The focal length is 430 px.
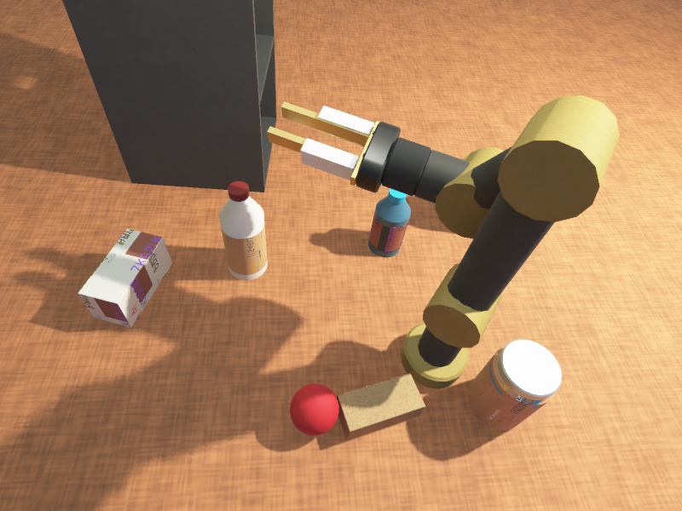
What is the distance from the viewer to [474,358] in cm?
68.8

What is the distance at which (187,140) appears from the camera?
78.3cm

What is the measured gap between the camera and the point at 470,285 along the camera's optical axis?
484 mm

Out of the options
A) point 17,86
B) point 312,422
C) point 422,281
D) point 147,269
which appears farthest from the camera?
point 17,86

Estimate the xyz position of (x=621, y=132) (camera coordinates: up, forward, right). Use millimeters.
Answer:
(332, 1154, 756)

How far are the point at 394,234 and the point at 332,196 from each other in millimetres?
199

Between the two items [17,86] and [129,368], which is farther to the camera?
[17,86]

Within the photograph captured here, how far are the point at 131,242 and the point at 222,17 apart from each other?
0.368 meters

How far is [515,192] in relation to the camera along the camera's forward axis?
1.189 feet

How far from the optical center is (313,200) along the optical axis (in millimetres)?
881

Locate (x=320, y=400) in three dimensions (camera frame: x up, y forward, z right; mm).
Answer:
(-189, 556, -27)

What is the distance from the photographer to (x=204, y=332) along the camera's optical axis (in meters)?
0.673

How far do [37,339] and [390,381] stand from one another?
0.530m

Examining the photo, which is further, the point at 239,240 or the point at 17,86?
the point at 17,86

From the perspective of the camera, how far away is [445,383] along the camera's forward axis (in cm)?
63.4

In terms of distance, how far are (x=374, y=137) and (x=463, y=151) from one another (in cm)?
60.6

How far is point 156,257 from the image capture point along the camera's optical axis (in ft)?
2.263
